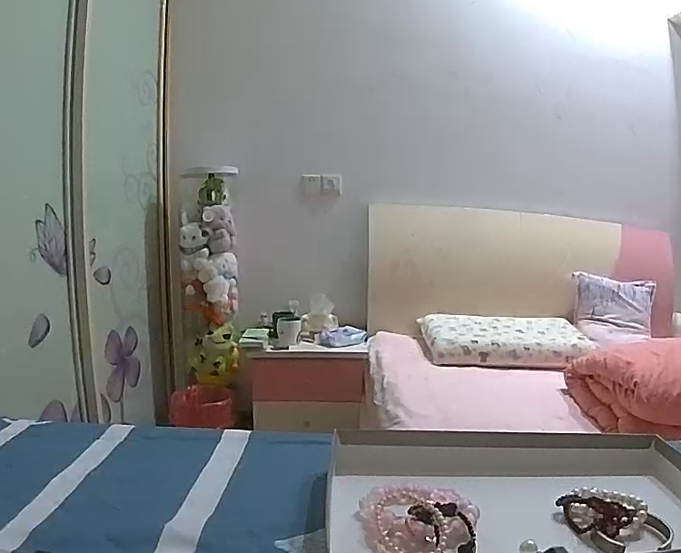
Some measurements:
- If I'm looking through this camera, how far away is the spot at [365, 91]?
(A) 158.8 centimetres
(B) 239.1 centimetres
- (B)
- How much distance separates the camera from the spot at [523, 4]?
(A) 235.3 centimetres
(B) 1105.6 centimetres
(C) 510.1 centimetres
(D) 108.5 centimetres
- (A)
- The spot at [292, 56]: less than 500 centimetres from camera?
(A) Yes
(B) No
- (A)
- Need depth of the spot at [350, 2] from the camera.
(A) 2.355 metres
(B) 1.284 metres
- (A)
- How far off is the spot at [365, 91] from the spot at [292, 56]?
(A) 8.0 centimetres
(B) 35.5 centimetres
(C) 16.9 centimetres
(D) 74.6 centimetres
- (B)
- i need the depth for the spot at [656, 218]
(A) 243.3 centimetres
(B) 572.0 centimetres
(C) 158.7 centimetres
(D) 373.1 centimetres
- (A)
